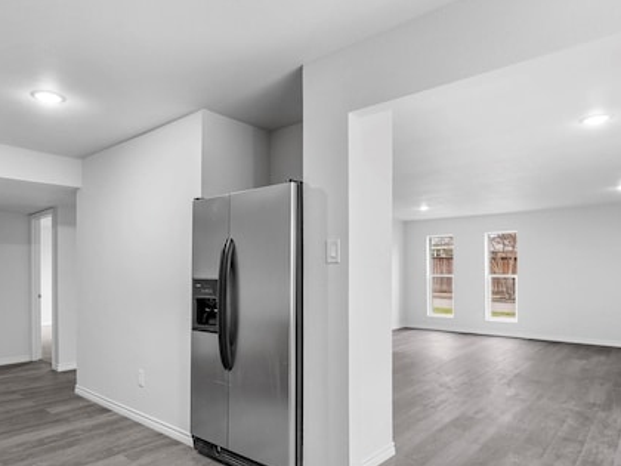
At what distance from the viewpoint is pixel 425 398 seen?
466 cm

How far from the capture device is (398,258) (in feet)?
34.7

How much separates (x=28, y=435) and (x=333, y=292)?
9.36ft

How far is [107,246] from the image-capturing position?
422cm

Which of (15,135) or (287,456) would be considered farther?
(15,135)

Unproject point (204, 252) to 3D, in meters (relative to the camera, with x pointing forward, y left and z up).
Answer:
(3.19, 0.78, -0.15)

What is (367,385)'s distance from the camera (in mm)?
3055

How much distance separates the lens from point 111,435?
3374 millimetres

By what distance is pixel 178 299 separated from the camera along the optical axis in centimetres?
345

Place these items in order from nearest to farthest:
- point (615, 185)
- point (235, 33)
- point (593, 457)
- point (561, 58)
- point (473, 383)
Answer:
point (561, 58) < point (235, 33) < point (593, 457) < point (473, 383) < point (615, 185)

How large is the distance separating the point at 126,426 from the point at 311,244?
243 cm

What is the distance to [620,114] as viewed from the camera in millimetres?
3802

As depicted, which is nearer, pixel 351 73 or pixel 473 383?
pixel 351 73

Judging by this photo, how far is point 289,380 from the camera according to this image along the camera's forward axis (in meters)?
2.62

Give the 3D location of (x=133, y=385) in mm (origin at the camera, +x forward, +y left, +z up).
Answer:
(3812, 1610, -1385)

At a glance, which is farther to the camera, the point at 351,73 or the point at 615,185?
the point at 615,185

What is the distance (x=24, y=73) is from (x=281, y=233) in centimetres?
187

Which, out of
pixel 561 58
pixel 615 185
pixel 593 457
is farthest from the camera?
pixel 615 185

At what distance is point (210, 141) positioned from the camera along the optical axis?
3.45 meters

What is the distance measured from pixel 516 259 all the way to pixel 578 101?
6497 mm

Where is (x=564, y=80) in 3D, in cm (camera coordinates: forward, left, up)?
(315, -163, 98)

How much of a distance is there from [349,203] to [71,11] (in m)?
1.66

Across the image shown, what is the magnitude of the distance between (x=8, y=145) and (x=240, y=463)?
358cm
